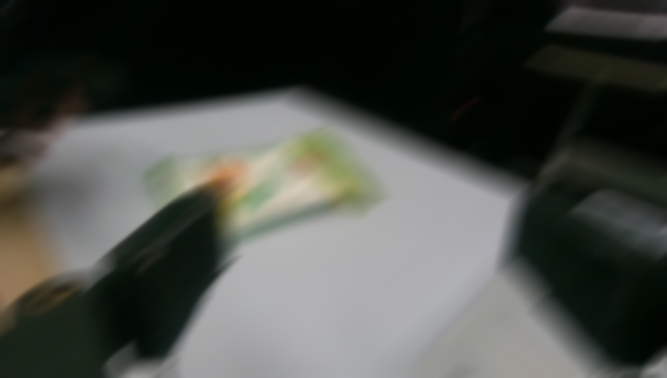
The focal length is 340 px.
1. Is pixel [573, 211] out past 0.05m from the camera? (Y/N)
Y
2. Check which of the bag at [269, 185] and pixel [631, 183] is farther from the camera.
pixel [631, 183]
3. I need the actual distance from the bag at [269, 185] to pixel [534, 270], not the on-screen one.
0.304m
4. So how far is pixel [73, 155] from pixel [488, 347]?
0.507m
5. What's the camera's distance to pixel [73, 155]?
0.432m
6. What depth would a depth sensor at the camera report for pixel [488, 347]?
0.252m
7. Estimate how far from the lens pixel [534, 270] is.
0.084m
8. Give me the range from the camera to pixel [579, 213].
0.075m
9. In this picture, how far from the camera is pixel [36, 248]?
0.292m
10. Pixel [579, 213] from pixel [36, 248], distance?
0.380m
